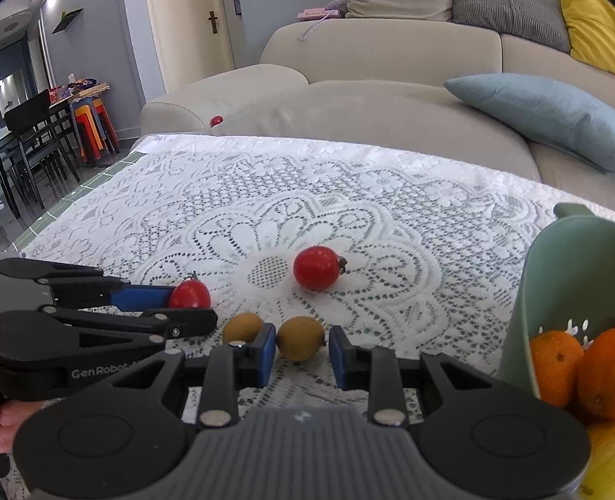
Q1. How far off is pixel (199, 33) from pixel (500, 398) in centimeters? A rough figure will do. Use a full sentence.
A1. Pixel (199, 33) lies at a distance from pixel (500, 398) of about 306 cm.

Q2. Estimate the distance between the camera and pixel (217, 120). Use centimeters. A rough figure will do. Use a full sentence.
A2. The distance between the lens and pixel (217, 120) is 71 cm.

Q3. camera to pixel (167, 252) distance pls
Use centimeters. A rough figure will do. Use a full sentence.
A3. Pixel (167, 252) sits 26 cm from the camera.

Q4. Checking: how far is pixel (199, 33) from my camera right now in centimeters? A rough figure will do. Use a full sentence.
A4. From the look of it, pixel (199, 33) is 207 cm from the camera.

Q5. Estimate the true distance between pixel (140, 36) and pixel (248, 366). Use centimeters. A rough figure will do. Use a full sentence.
A5. Measured point to point, pixel (140, 36) and pixel (248, 366) are 253 cm apart.

Q6. Distance from camera: which is greater, pixel (500, 398) or pixel (248, 366)? Use a full sentence.
A6. Of the two, pixel (500, 398) and pixel (248, 366), the farther is pixel (248, 366).

Q7. Pixel (140, 36) farther than pixel (154, 152) by in centimeters? A rough figure will do. Use a full sentence.
A7. Seen from the camera, pixel (140, 36) lies further off than pixel (154, 152) by about 101 cm.

